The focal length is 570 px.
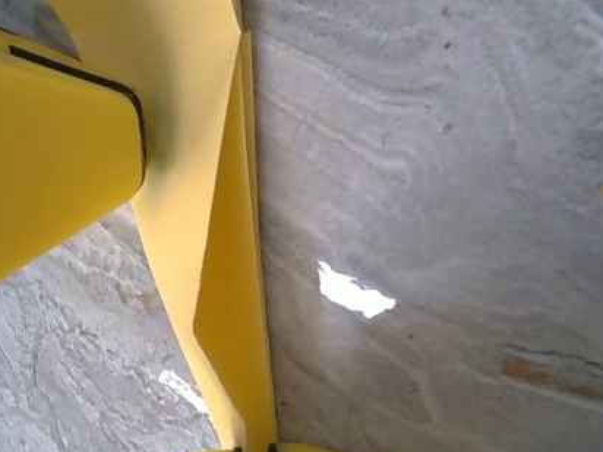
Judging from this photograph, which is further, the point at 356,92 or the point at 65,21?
the point at 65,21

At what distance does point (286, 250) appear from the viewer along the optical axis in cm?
8.5

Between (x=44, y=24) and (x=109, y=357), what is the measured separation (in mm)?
69

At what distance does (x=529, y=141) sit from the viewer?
0.06m

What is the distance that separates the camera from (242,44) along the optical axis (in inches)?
3.14

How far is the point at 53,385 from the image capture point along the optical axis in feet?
0.45

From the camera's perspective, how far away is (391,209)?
74 millimetres

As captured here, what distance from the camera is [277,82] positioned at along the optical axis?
0.264ft

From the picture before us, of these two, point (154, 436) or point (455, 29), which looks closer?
point (455, 29)

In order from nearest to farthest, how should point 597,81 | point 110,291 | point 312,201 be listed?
point 597,81, point 312,201, point 110,291

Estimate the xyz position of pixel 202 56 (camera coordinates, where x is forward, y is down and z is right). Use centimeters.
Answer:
(8.4, -2.5, -1.5)

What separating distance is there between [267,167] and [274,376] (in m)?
0.03

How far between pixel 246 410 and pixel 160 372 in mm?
28

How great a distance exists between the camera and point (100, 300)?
0.12 metres

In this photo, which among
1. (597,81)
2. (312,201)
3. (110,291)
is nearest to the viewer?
(597,81)

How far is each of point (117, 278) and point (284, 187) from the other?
0.05 m

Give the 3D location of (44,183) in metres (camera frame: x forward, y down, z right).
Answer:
(0.071, -0.006, -0.033)

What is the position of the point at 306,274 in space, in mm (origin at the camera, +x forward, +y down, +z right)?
(83, 7, 1)

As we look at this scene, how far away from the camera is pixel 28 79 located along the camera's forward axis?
0.222 feet

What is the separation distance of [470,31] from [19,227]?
0.06 m

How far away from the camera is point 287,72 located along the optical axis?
7.9 centimetres

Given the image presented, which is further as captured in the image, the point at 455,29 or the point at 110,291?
the point at 110,291
